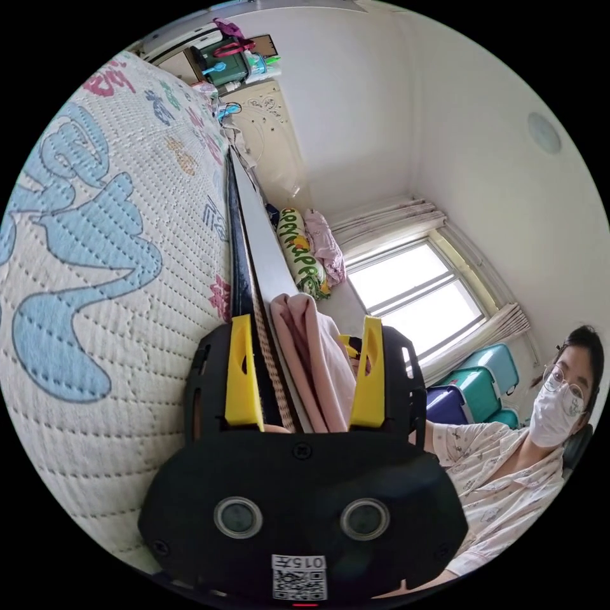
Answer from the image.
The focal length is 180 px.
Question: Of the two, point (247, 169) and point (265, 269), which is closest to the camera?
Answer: point (265, 269)

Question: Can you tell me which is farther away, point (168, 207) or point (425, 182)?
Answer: point (425, 182)

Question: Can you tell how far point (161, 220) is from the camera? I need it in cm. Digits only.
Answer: 14.4

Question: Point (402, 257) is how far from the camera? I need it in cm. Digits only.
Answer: 324.6

